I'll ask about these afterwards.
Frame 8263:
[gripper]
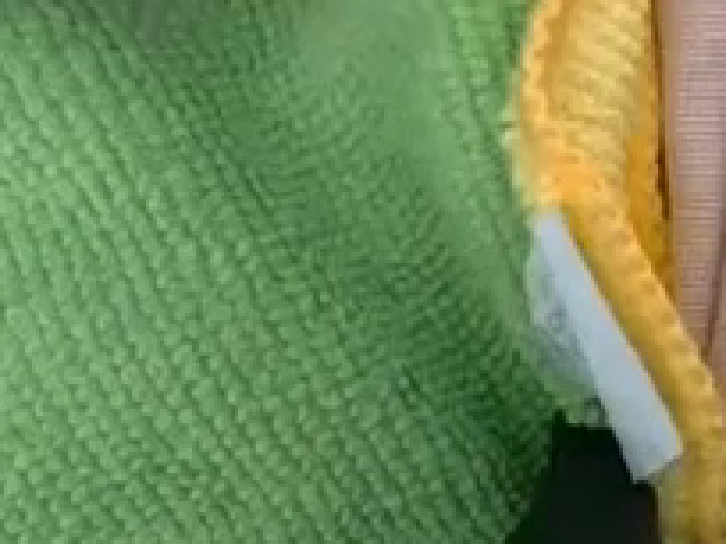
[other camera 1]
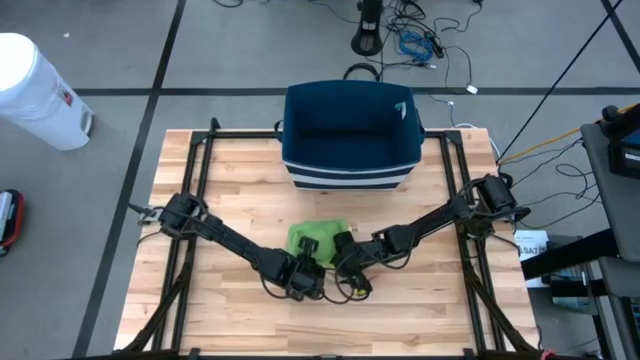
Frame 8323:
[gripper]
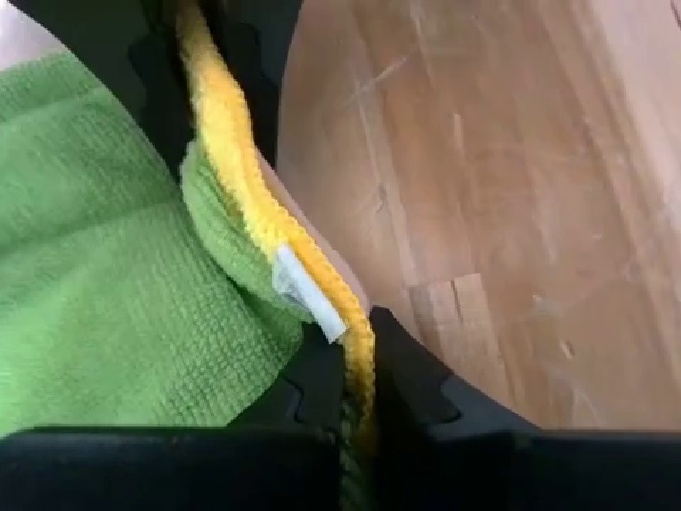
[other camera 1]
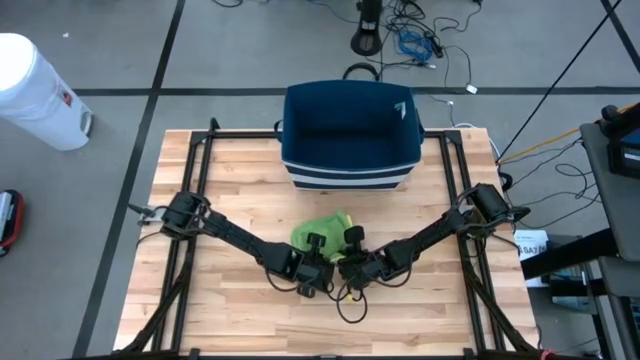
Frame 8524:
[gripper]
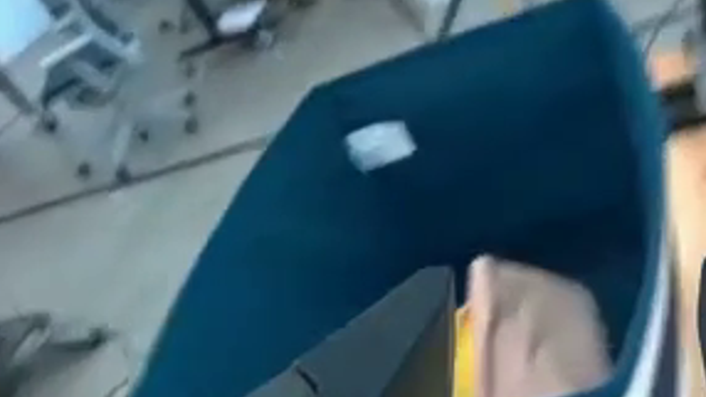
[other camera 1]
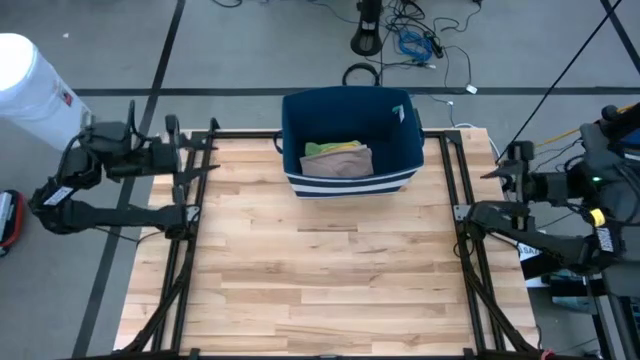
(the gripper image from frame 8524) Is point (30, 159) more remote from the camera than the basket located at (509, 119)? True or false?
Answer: True.
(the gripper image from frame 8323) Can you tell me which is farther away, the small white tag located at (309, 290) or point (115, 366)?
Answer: Point (115, 366), I'd say.
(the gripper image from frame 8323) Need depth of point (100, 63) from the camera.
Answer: Roughly 9.7 cm from the viewpoint.
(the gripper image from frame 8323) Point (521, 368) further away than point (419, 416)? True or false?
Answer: True.
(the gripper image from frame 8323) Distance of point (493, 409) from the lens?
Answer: The camera is 6.5 cm from point (493, 409).
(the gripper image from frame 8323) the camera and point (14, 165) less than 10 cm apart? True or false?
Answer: False.
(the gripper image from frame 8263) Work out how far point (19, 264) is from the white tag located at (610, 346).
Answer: Around 7.3 cm, point to point.
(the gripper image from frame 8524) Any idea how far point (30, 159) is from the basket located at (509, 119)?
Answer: The distance is about 456.5 cm.
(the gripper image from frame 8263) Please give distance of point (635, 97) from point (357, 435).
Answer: I'd say 4.4 cm.
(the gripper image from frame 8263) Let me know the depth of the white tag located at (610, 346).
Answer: 8.3 cm.
